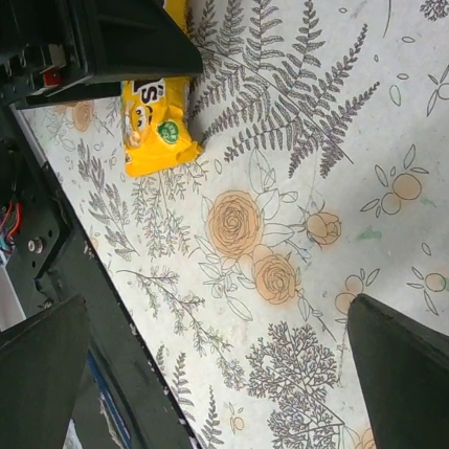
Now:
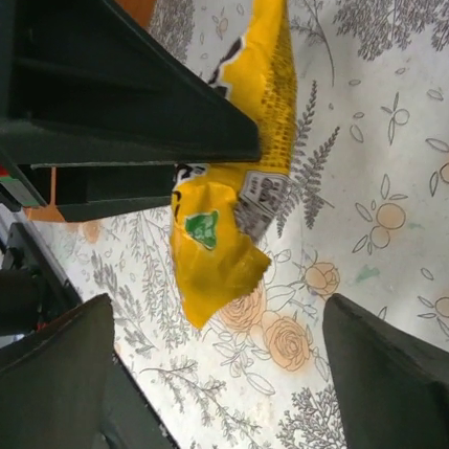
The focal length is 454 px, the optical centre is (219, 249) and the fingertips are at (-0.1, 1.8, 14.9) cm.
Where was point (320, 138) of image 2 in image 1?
[356, 89]
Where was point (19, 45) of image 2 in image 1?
out of view
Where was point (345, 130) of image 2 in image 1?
[385, 88]
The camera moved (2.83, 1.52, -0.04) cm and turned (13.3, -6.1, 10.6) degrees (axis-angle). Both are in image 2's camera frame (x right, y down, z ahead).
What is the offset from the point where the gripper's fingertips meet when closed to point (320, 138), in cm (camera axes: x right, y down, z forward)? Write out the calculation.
In image 1: (356, 89)
Lens distortion: small
With the camera's turn undone = (356, 89) rotated by (-13.3, 6.1, -10.6) degrees = (379, 171)
Shift in x = 379 − 320 = 59 px
Pixels from centre = 379 − 219 = 160 px
Depth = (focal length × move right − pixels from centre × move ahead) ÷ shift = (454 × 2.83 − 160 × (-0.04)) ÷ 59 = (1284.82 − (-6.4)) ÷ 59 = 1291.22 ÷ 59 = 21.9 cm
Right of the camera = (x − centre x) × depth ÷ focal length = (320 − 219) × 21.9 ÷ 454 = 4.9 cm
Down from the camera = (y − centre y) × depth ÷ focal length = (138 − 249) × 21.9 ÷ 454 = -5.4 cm
From the fingertips = (right, down, depth) − fingertips = (4.9, -5.4, 21.9) − (-0.1, 1.8, 14.9) = (5.0, -7.2, 7.0) cm
Between the fingers? no
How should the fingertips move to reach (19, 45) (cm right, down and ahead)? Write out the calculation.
In image 1: out of view, so can't triangulate
Depth by eye ≈ 13.5 cm
Right of the camera = (x − centre x) × depth ÷ focal length = (19 − 219) × 13.5 ÷ 454 = -5.9 cm
Down from the camera = (y − centre y) × depth ÷ focal length = (45 − 249) × 13.5 ÷ 454 = -6.1 cm
From the fingertips = (right, down, depth) − fingertips = (-5.9, -6.1, 13.5) − (-0.1, 1.8, 14.9) = (-5.8, -7.9, -1.4) cm
Between the fingers? no
